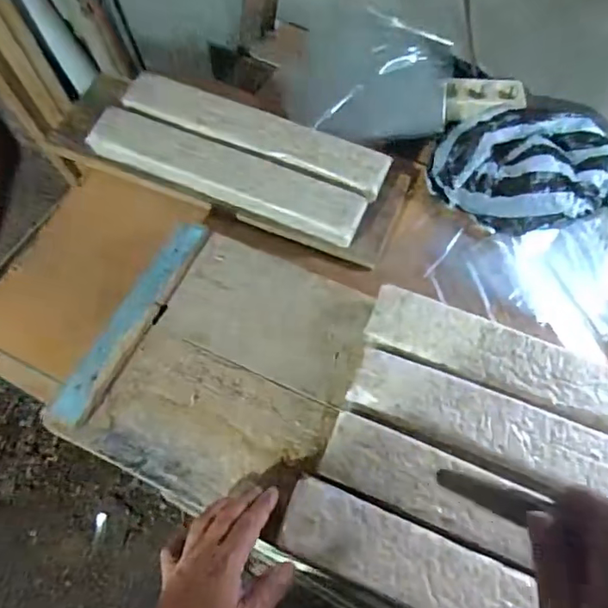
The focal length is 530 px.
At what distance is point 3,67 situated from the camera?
124.6 centimetres

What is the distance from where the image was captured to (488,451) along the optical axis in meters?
0.512

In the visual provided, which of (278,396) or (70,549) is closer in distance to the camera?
(278,396)

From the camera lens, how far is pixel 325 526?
1.547 ft

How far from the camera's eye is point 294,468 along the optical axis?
0.535 metres

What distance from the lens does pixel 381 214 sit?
2.345ft

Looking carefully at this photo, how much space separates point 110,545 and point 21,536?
22.3 cm

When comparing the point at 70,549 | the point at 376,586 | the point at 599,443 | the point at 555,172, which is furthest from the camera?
the point at 70,549

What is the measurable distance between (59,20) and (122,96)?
70.8 cm

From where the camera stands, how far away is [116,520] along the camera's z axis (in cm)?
128.5

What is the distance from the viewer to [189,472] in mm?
526

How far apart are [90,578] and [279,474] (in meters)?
0.968

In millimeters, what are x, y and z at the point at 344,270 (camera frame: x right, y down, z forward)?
(52, -42, 673)

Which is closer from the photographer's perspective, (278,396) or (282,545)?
(282,545)

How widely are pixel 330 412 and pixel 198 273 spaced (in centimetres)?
22.5

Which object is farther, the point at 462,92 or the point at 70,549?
the point at 70,549

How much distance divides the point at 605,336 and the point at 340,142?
41.9 centimetres

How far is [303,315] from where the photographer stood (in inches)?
23.85

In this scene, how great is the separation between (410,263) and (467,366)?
18.7cm

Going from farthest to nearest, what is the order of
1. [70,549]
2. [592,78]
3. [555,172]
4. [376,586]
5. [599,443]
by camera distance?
1. [70,549]
2. [592,78]
3. [555,172]
4. [599,443]
5. [376,586]

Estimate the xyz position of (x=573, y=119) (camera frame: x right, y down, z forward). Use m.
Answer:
(0.388, -0.265, 0.764)

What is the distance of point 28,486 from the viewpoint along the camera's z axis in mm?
1364

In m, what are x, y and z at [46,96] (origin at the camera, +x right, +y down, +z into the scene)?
(-0.629, -0.505, 1.297)
